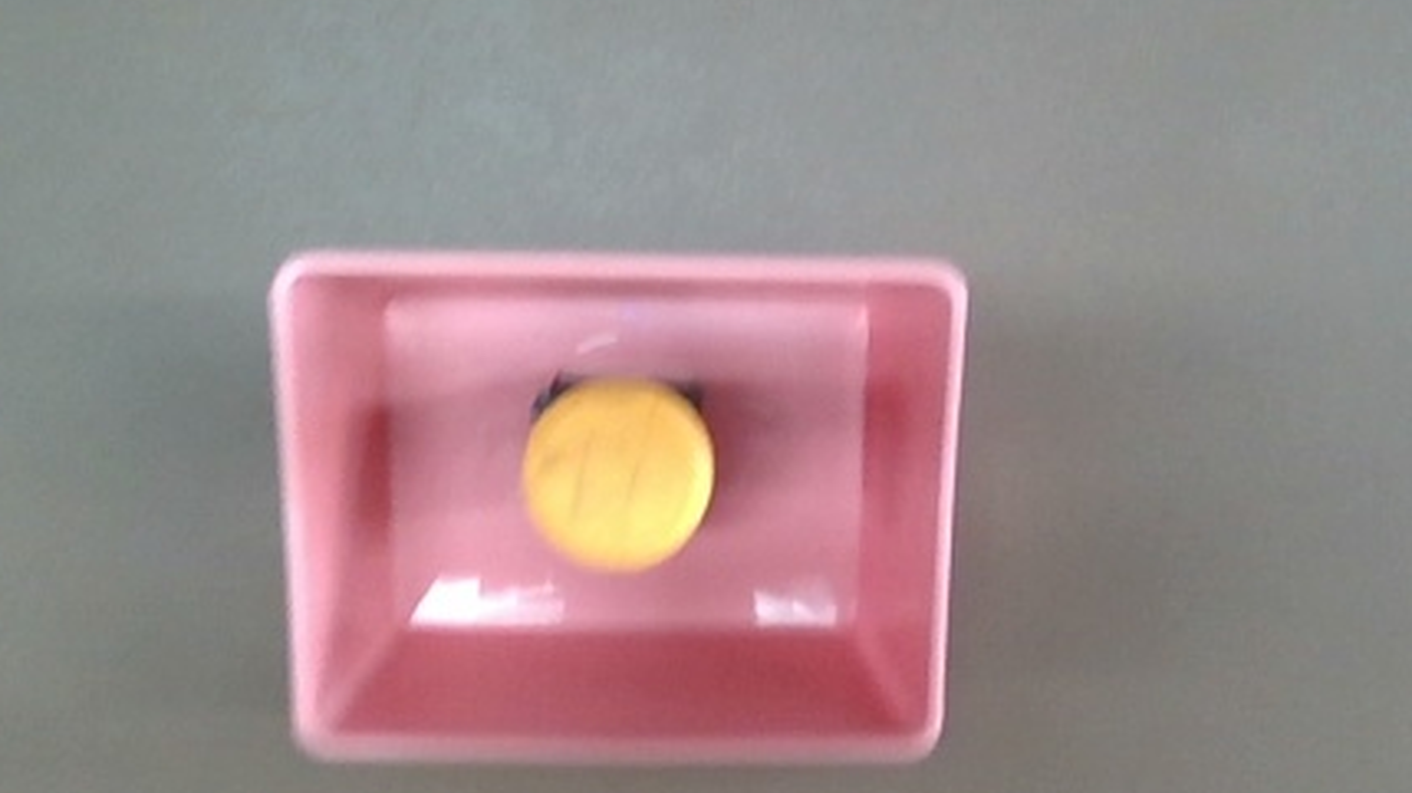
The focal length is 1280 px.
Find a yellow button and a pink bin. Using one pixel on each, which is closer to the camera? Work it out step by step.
Yellow button: at (617, 475), depth ~ 25.9 cm
Pink bin: at (449, 639), depth ~ 34.9 cm
Depths: 25.9 < 34.9
Closer: yellow button
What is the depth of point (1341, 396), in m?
0.349
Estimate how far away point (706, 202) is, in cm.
33.2
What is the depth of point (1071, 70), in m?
0.329
